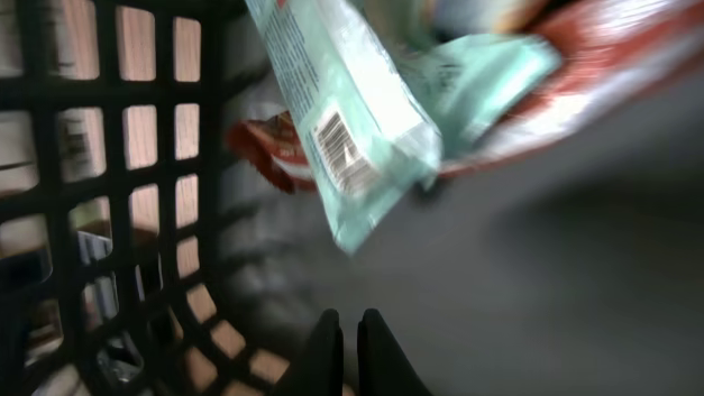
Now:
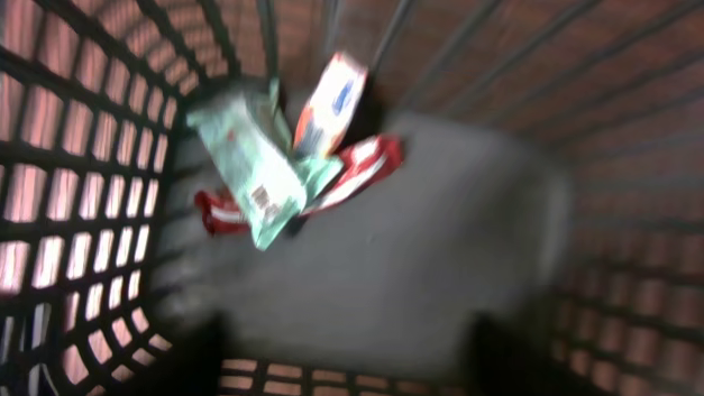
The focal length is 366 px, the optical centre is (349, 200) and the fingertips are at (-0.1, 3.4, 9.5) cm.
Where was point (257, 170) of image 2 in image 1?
[326, 78]
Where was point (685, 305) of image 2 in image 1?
out of view
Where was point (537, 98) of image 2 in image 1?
out of view
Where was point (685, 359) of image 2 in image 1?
out of view
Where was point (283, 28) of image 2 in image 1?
out of view
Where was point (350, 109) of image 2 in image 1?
out of view
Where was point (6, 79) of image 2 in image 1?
out of view
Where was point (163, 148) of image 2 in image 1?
[191, 43]
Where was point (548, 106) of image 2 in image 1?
out of view
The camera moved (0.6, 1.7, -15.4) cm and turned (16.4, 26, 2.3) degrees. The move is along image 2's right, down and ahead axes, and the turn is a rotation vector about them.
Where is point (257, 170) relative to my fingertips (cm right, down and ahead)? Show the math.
Same point in image 1: (326, 78)
Lens distortion: small
Without the rotation = (326, 78) rotated by (-16.4, -26, -2.3) degrees = (143, 184)
Parallax in x = 143 − 257 = -114 px
Pixels from centre = 143 − 349 = -206 px
Depth = (focal length × move right − pixels from centre × move ahead) ÷ parallax = (366 × 0.6 − (-206) × (-15.4)) ÷ (-114) = (219.6 − 3172.4) ÷ (-114) = -2952.8 ÷ (-114) = 25.9 cm
Right of the camera = (x − centre x) × depth ÷ focal length = (257 − 349) × 25.9 ÷ 366 = -6.5 cm
Down from the camera = (y − centre y) × depth ÷ focal length = (170 − 200) × 25.9 ÷ 366 = -2.1 cm
From the fingertips = (right, down, depth) − fingertips = (-6.5, -2.1, 25.9) − (-0.1, 3.4, 9.5) = (-6.4, -5.5, 16.4) cm
If I closed now, would that point be between the fingertips? no
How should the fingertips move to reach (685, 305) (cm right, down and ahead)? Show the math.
Same point in image 1: out of view, so can't triangulate
Depth ≈ 23.8 cm
Right of the camera ≈ 22.2 cm
Down from the camera ≈ 6.9 cm
From the fingertips = (right, down, depth) − fingertips = (22.2, 6.9, 23.8) − (-0.1, 3.4, 9.5) = (22.3, 3.5, 14.3) cm
If I closed now, would that point be between the fingertips? no
